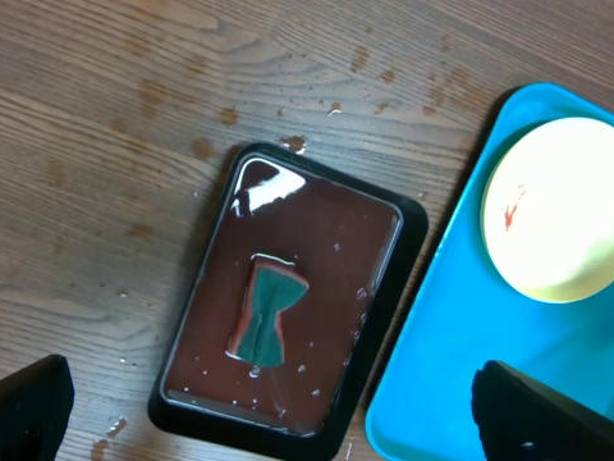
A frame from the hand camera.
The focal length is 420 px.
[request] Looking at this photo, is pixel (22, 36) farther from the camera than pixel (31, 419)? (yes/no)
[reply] Yes.
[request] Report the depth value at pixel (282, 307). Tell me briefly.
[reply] 16.0 in or so.
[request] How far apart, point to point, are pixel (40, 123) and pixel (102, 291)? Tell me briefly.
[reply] Roughly 6.2 in in a straight line.
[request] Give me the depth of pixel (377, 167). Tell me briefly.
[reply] Approximately 16.3 in.
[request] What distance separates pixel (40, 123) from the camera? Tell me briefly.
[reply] Somewhere near 13.4 in.
